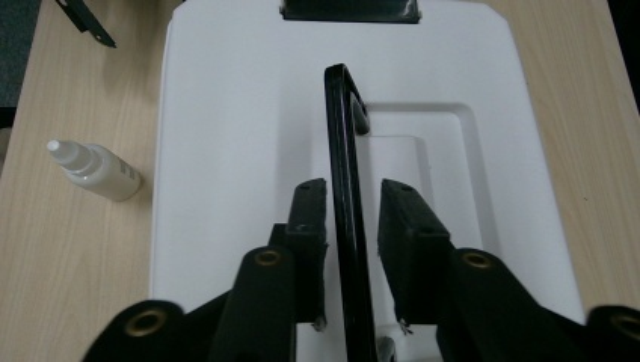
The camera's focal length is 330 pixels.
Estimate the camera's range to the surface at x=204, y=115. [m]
0.15 m
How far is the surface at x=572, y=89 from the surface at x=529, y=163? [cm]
27 cm
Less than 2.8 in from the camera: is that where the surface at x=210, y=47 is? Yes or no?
no
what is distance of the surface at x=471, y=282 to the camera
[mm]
61 mm
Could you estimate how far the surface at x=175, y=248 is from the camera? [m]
0.13 m
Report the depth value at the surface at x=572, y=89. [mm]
349 mm
